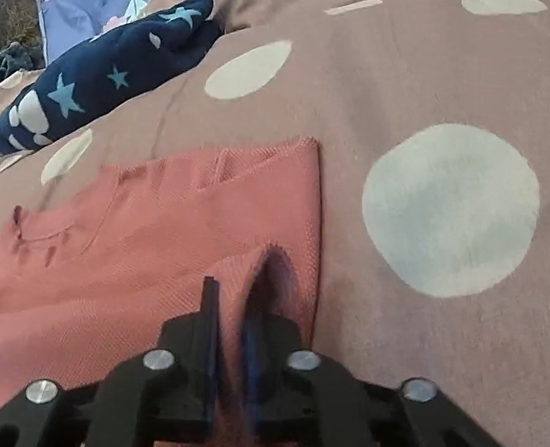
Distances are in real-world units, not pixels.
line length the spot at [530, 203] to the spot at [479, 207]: 20 millimetres
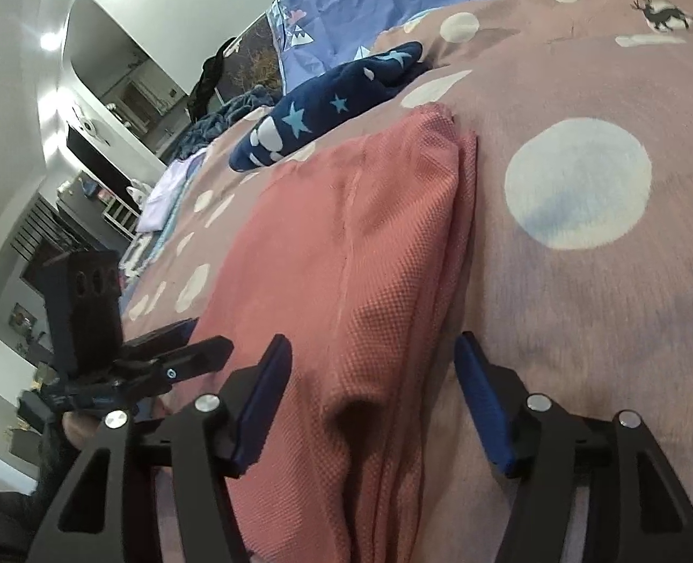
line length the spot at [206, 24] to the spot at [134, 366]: 1795 millimetres
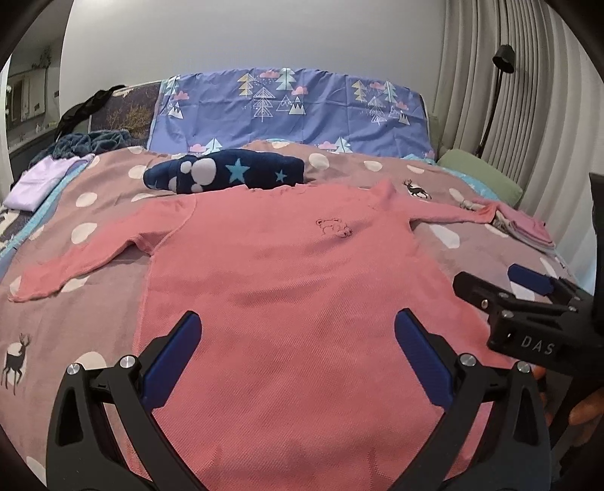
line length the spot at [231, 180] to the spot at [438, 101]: 1637 millimetres
